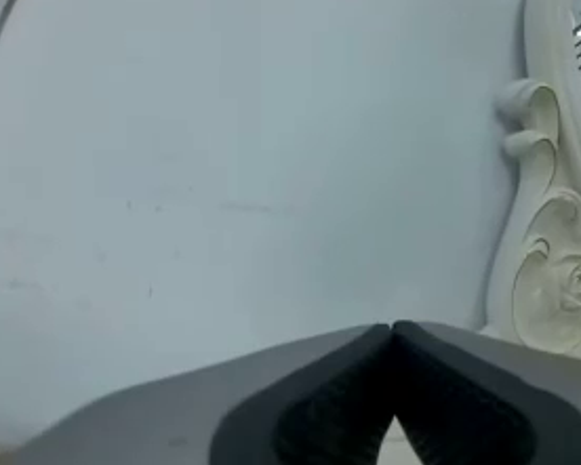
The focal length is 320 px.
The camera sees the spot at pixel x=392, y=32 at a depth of 31.2 cm.
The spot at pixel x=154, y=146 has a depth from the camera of 34.7 cm.
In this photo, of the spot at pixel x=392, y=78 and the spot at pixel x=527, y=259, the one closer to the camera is the spot at pixel x=527, y=259.
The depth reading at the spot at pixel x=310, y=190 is 33.2 cm.
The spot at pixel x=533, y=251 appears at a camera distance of 26.1 cm.
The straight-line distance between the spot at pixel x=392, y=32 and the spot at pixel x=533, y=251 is 30.0 cm.
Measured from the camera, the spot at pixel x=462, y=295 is 32.0 cm away.
